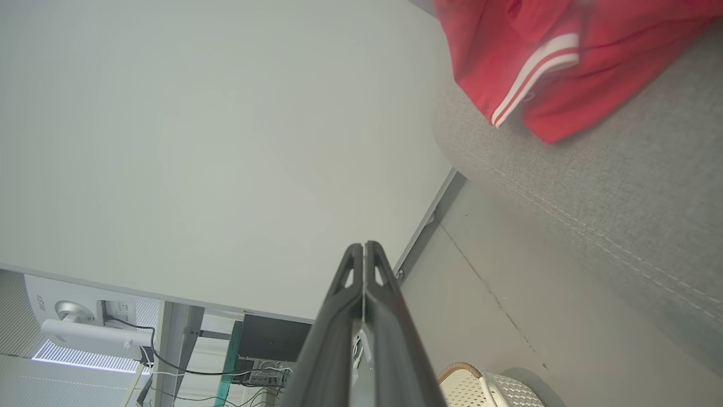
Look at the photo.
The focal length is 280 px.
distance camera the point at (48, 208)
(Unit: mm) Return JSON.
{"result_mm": 653}
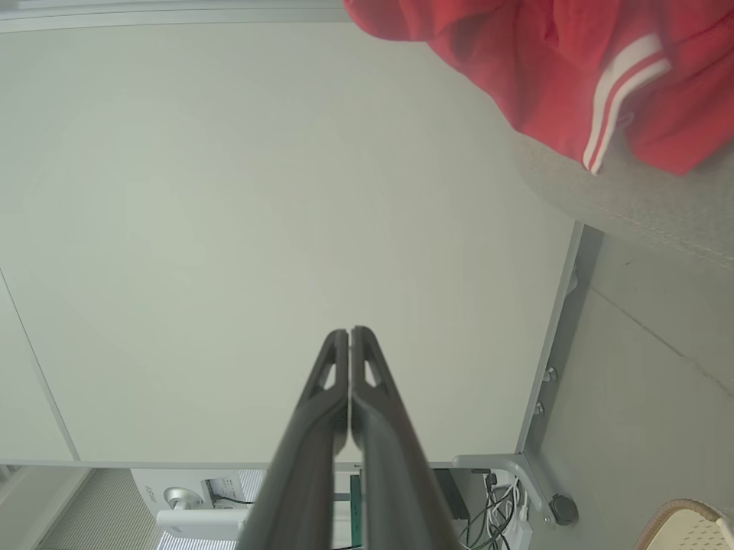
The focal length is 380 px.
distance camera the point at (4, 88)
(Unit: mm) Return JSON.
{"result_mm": 618}
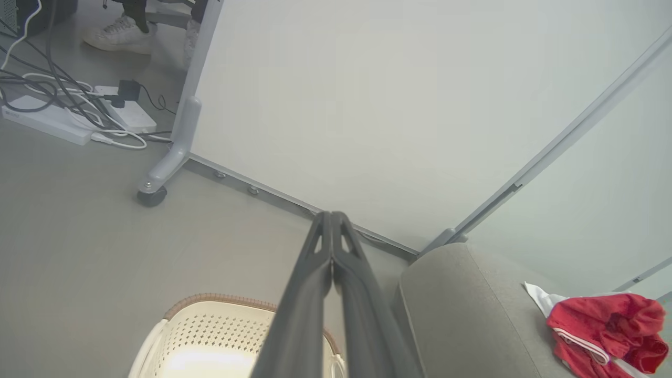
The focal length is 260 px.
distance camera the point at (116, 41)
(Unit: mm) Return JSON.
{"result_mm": 1079}
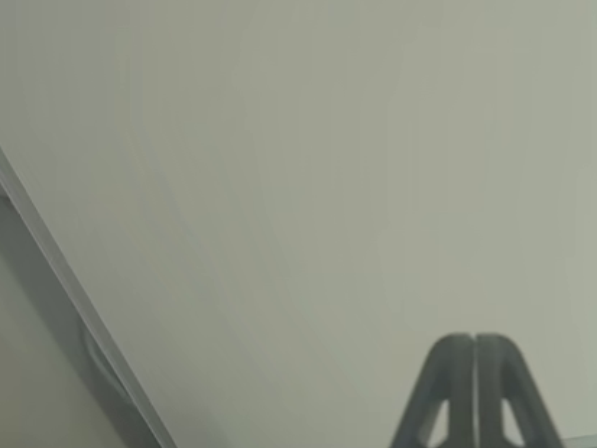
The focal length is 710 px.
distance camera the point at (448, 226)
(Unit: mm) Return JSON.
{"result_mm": 735}
